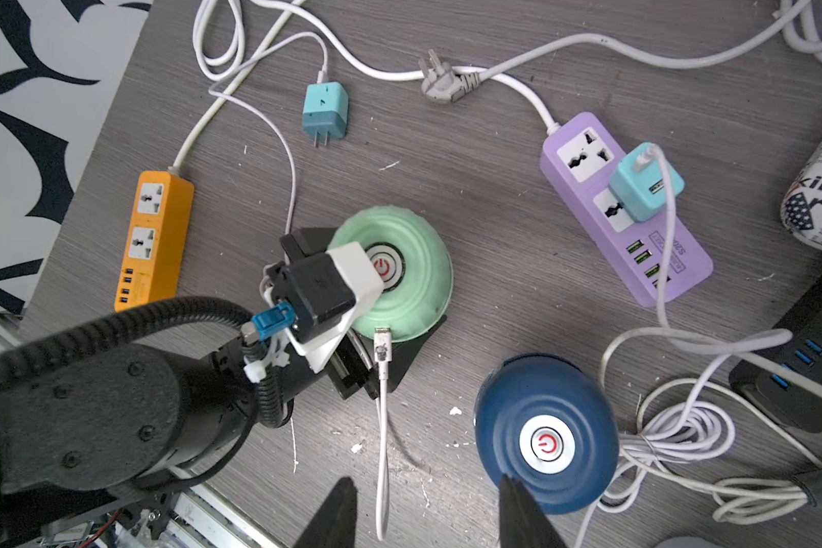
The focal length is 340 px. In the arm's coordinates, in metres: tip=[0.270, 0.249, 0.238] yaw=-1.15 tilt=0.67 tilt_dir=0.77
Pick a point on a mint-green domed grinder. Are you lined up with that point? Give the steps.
Mint-green domed grinder: pixel (417, 265)
Where the gripper would land, going straight down: (486, 420)
Offset right in the image ≈ -0.040 m
Offset up in the image ≈ 0.087 m
Image right, in the arm's axes = (cos(yaw), sin(yaw)) = (cos(-1.15), sin(-1.15)) = (0.408, -0.913)
Image up, in the arm's axes = (-sin(yaw), cos(yaw)) = (0.913, 0.408)
Move = offset right × image right + offset up × image up = -0.040 × (0.408, -0.913) + 0.087 × (0.913, 0.408) = (0.063, 0.072) m
Target = tip + move = (0.270, 0.249) + (0.063, 0.072) = (0.333, 0.321) m
Length of the move = √(0.063² + 0.072²) = 0.096 m
Lined up (within 0.02 m)? 0.096 ≥ 0.02, so no
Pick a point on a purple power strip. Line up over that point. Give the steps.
Purple power strip: pixel (598, 211)
Where the gripper would land, going straight down: (486, 420)
Offset right in the image ≈ 0.083 m
Offset up in the image ≈ 0.144 m
Image right, in the arm's axes = (cos(yaw), sin(yaw)) = (cos(-1.15), sin(-1.15)) = (0.408, -0.913)
Image up, in the arm's axes = (-sin(yaw), cos(yaw)) = (0.913, 0.408)
Move = offset right × image right + offset up × image up = 0.083 × (0.408, -0.913) + 0.144 × (0.913, 0.408) = (0.165, -0.017) m
Target = tip + move = (0.270, 0.249) + (0.165, -0.017) = (0.435, 0.232) m
Length of the move = √(0.165² + (-0.017)²) = 0.166 m
Lined up before moving (within 0.02 m)? 0.166 ≥ 0.02, so no
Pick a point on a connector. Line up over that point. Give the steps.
Connector: pixel (381, 341)
Where the gripper would land, going straight down: (486, 420)
Offset right in the image ≈ -0.064 m
Offset up in the image ≈ 0.043 m
Image right, in the arm's axes = (cos(yaw), sin(yaw)) = (cos(-1.15), sin(-1.15)) = (0.408, -0.913)
Image up, in the arm's axes = (-sin(yaw), cos(yaw)) = (0.913, 0.408)
Move = offset right × image right + offset up × image up = -0.064 × (0.408, -0.913) + 0.043 × (0.913, 0.408) = (0.013, 0.076) m
Target = tip + move = (0.270, 0.249) + (0.013, 0.076) = (0.283, 0.325) m
Length of the move = √(0.013² + 0.076²) = 0.077 m
Lined up before moving (within 0.02 m)? 0.077 ≥ 0.02, so no
